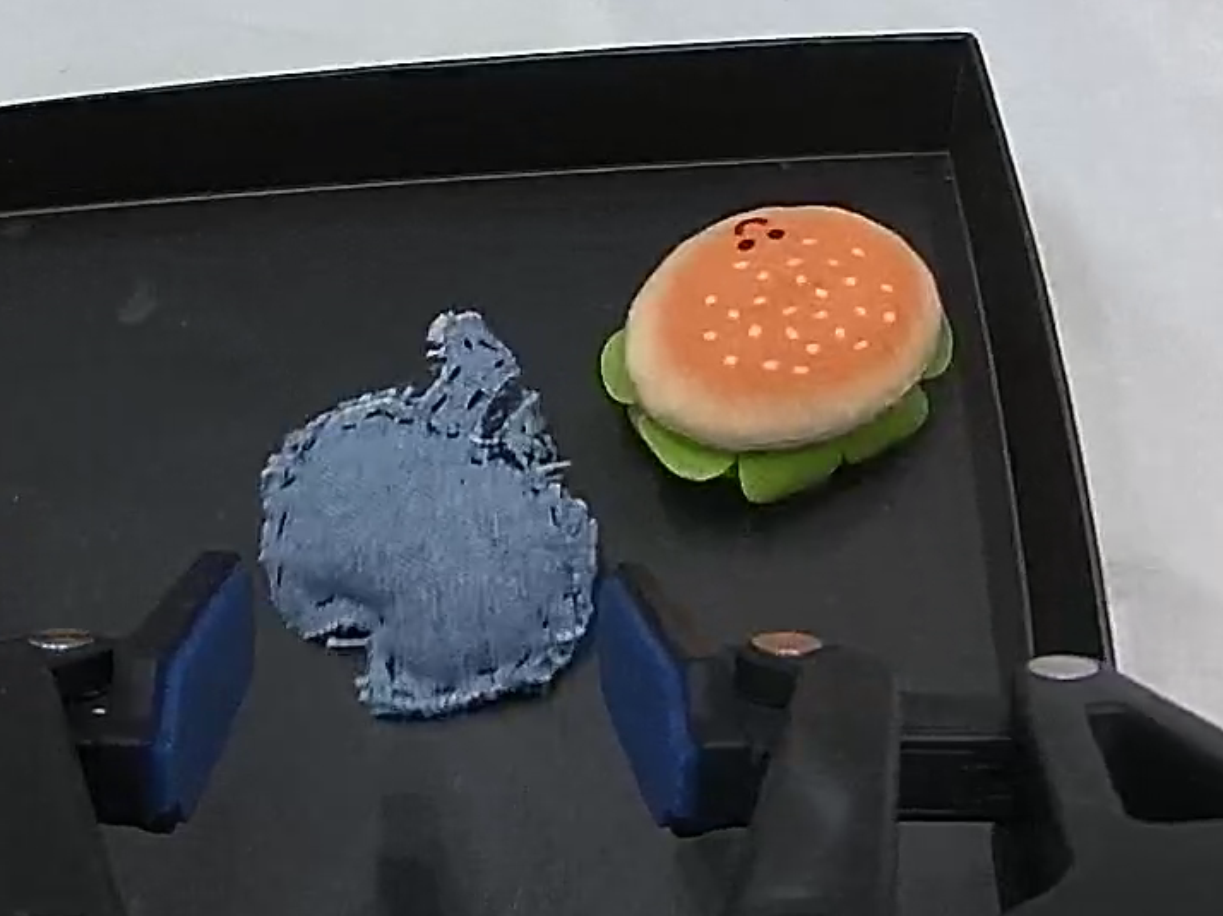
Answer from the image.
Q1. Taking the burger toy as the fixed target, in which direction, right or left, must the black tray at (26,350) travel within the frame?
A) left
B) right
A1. B

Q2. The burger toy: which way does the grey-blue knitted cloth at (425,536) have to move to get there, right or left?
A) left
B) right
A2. B

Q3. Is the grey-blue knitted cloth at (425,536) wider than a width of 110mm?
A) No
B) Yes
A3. A

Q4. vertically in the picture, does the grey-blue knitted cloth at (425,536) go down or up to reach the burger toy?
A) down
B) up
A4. B

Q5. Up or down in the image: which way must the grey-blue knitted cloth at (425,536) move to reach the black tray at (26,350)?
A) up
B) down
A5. A

